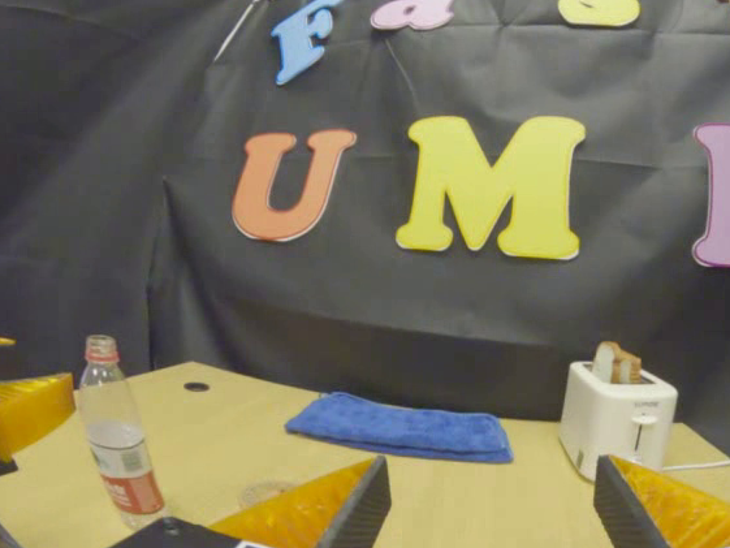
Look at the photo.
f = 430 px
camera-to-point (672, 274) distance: 59.5 centimeters
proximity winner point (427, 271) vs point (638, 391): point (638, 391)
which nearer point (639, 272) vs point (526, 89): point (639, 272)
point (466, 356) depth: 79.3 centimeters
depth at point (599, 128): 67.5 centimeters
